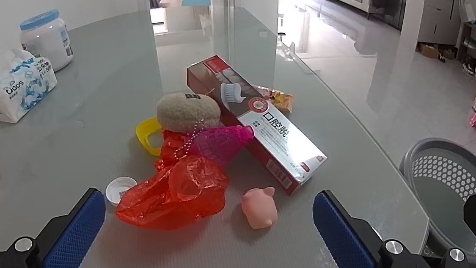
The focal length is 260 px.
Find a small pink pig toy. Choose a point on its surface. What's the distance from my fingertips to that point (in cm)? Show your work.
Where the fingertips would meet: at (209, 185), depth ≈ 13.1 cm
Small pink pig toy: at (259, 208), depth ≈ 24.1 cm
Ahead = object depth - fingertip depth = 24.1 - 13.1 = 11.0 cm
Right of the fingertips ≈ 4.9 cm
Down from the fingertips ≈ 5.3 cm
Straight-line distance = sqrt(ahead^2 + right^2 + down^2) = sqrt(11.0^2 + 4.9^2 + 5.3^2) = 13.2 cm
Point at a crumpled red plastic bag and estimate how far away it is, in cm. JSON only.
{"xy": [173, 199], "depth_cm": 20.4}
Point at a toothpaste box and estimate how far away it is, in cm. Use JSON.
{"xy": [255, 122], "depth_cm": 29.8}
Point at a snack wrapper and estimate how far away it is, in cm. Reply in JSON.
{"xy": [280, 99], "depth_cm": 41.4}
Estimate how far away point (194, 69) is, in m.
0.347
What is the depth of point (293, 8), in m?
4.006
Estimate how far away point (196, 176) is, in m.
0.221
